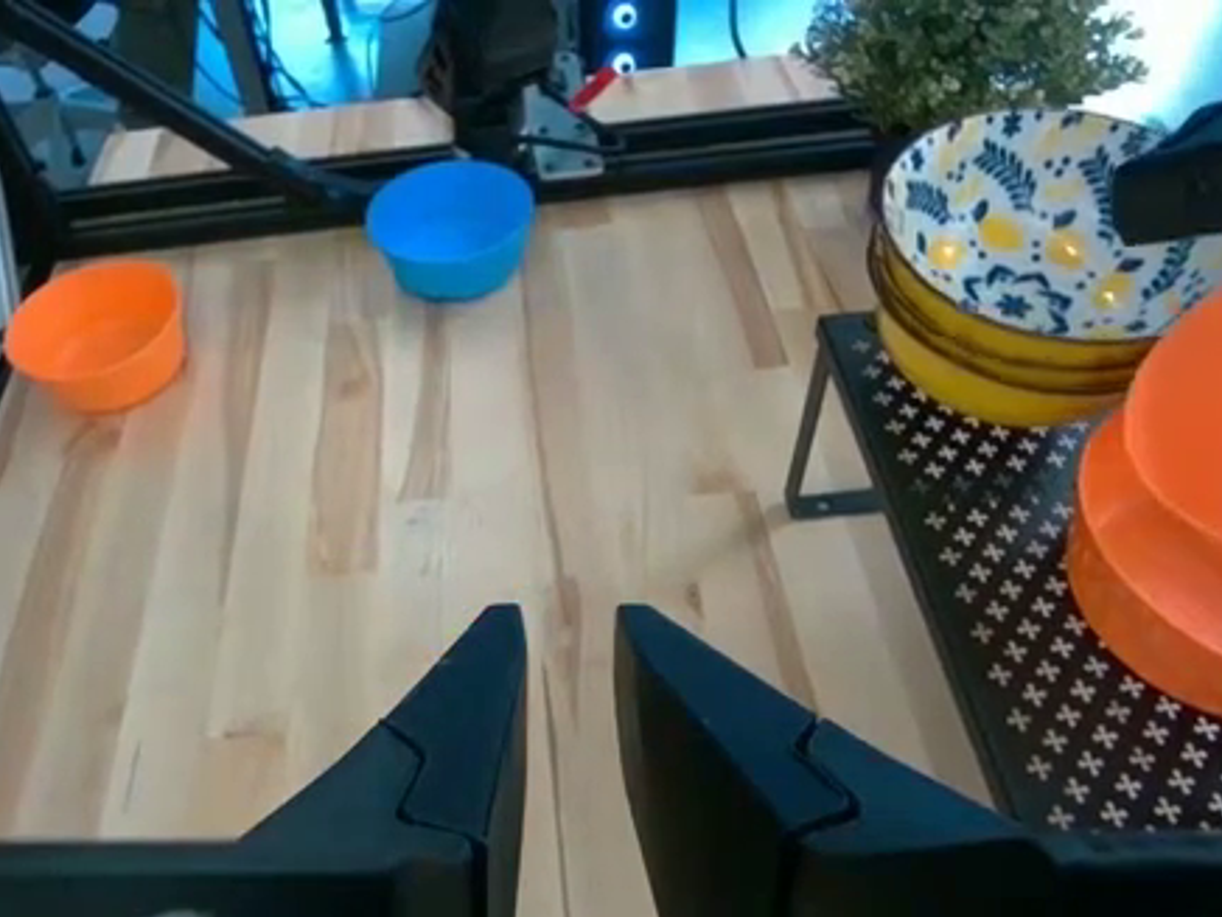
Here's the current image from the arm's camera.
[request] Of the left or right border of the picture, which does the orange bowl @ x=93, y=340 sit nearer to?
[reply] left
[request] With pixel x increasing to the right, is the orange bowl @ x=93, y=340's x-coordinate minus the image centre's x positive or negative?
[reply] negative
